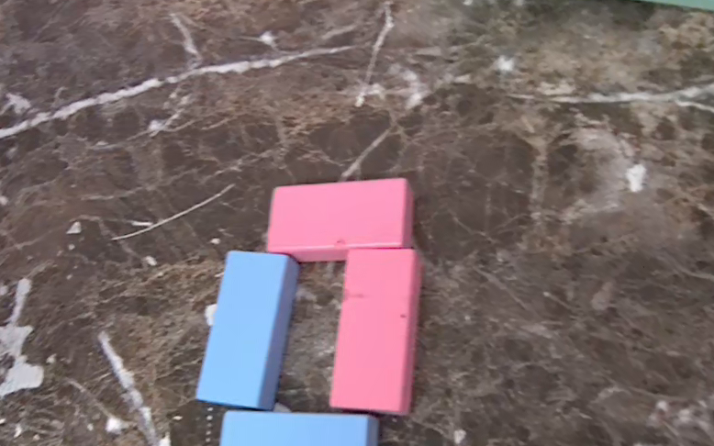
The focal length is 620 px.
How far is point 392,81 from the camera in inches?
11.73

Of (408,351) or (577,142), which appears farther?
(577,142)

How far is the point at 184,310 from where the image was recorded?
0.950ft

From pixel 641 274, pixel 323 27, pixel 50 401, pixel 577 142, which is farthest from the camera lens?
pixel 323 27

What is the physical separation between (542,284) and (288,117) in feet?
0.48

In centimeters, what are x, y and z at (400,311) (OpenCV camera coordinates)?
(1.8, 3.3, 23.9)

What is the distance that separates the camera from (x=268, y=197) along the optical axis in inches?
11.68

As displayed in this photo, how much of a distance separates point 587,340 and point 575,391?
0.062 ft

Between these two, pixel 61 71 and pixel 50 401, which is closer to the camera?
pixel 50 401

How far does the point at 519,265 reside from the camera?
0.806 ft

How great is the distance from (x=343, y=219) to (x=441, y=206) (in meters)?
0.04

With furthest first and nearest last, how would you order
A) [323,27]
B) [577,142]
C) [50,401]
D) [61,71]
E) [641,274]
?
[61,71]
[323,27]
[50,401]
[577,142]
[641,274]

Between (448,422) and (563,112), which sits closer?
(448,422)

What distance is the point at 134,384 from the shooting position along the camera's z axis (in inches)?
11.15

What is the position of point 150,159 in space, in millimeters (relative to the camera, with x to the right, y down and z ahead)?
(-103, -29, 328)

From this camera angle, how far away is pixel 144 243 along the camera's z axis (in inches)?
12.21

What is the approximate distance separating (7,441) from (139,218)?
0.371 ft

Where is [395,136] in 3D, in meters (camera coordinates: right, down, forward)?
(0.019, -0.036, 0.286)

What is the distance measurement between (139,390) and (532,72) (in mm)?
220

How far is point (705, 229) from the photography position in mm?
227

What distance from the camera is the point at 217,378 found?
25.4 centimetres

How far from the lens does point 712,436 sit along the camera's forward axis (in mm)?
201

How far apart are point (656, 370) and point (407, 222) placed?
0.11 metres
